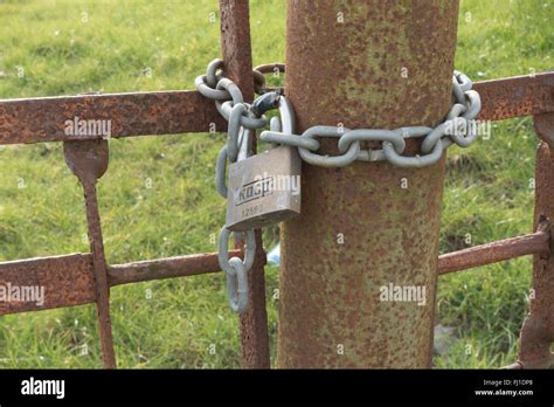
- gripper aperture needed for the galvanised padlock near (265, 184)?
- About 61 mm.
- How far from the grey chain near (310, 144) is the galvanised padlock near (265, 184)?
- Just about 53 mm.
